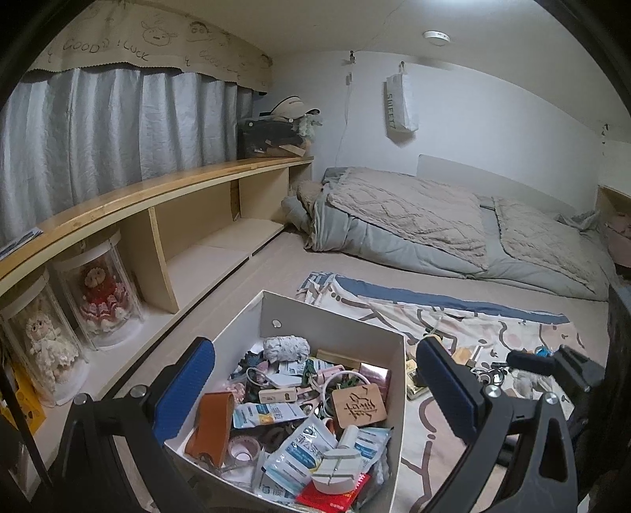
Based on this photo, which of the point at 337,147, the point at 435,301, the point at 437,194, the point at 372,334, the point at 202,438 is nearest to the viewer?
the point at 202,438

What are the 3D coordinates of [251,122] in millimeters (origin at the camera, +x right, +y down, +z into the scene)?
(-294, -704, 974)

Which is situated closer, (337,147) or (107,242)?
(107,242)

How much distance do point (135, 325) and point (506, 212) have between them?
4.690 feet

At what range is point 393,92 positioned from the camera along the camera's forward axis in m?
0.87

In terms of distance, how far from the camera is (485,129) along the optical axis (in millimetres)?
855

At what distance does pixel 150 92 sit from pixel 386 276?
3.333 feet

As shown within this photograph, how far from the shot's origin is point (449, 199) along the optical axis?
0.93 metres

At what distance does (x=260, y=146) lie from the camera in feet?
3.42

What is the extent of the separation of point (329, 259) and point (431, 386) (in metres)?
0.76

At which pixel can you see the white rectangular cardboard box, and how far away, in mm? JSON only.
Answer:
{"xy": [339, 324], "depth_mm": 404}

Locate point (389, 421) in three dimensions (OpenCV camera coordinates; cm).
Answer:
(10.4, 20.5, 27.5)

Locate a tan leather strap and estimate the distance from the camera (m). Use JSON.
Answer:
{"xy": [213, 422], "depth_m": 0.249}

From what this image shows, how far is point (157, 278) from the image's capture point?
43.9 centimetres

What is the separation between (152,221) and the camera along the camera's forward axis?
0.38 m

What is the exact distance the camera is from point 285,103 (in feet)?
3.07

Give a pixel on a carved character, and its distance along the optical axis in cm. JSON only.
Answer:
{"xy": [357, 403], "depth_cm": 30.9}

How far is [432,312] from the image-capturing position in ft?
1.86

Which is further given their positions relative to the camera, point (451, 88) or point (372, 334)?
point (451, 88)

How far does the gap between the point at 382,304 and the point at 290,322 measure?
0.866 feet
